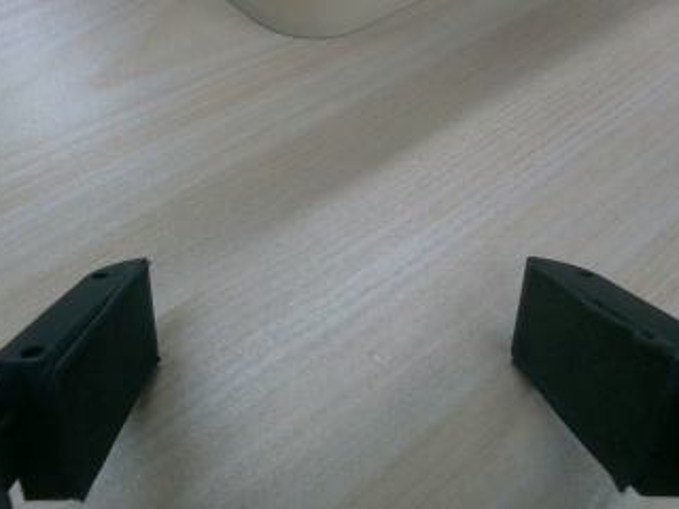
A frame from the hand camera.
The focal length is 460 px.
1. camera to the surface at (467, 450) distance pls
~0.097 metres.
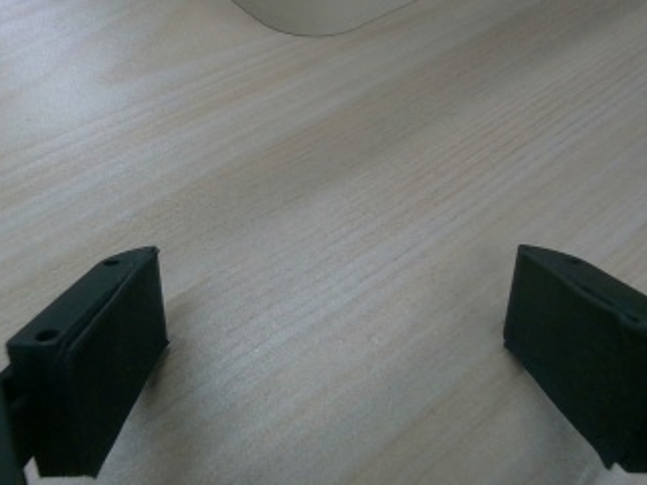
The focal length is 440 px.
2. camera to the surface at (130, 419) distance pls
~0.093 metres.
